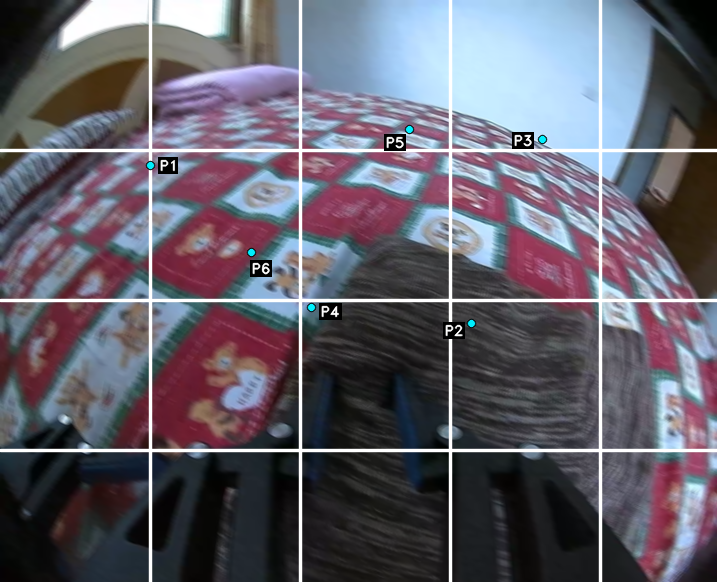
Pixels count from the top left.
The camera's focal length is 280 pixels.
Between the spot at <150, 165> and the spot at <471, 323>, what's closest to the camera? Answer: The spot at <471, 323>.
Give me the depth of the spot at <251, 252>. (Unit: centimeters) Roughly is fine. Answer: 20 cm.
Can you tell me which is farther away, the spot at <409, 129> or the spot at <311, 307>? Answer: The spot at <409, 129>.
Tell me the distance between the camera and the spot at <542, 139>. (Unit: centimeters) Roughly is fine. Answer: 128 cm.
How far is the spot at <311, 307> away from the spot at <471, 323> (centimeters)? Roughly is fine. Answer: 10 cm.
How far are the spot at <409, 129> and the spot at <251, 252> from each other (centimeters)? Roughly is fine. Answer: 44 cm.
